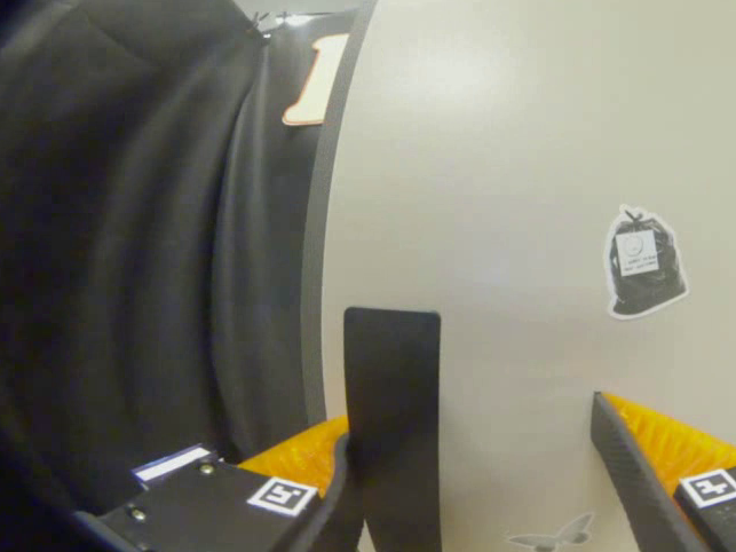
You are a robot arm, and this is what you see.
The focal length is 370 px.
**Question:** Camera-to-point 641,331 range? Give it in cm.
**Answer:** 12.4

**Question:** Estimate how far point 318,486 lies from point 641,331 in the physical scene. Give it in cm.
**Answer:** 13.9

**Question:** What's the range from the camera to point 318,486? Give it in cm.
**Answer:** 8.9

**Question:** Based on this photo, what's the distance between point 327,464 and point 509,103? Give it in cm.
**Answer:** 17.5

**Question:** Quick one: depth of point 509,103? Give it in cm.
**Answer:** 14.2

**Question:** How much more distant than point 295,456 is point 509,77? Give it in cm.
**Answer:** 3.7

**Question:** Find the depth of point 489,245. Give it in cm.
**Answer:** 14.2

